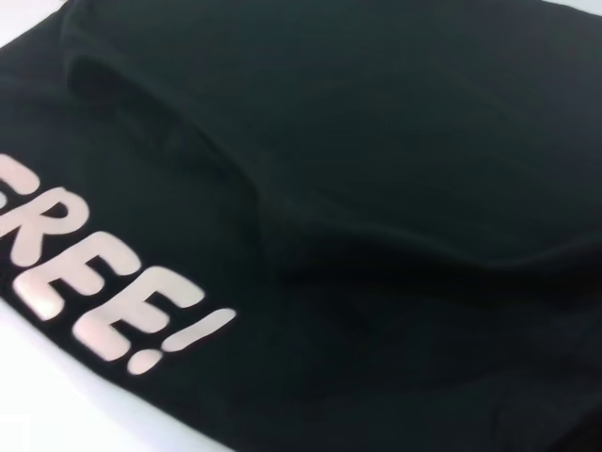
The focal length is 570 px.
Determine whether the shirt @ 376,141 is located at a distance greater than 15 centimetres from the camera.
yes
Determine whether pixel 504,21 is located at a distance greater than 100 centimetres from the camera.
no
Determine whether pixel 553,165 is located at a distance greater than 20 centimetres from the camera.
yes
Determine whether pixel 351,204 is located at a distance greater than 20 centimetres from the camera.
yes
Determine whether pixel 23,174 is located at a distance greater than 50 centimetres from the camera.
no
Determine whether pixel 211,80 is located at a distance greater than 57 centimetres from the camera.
no
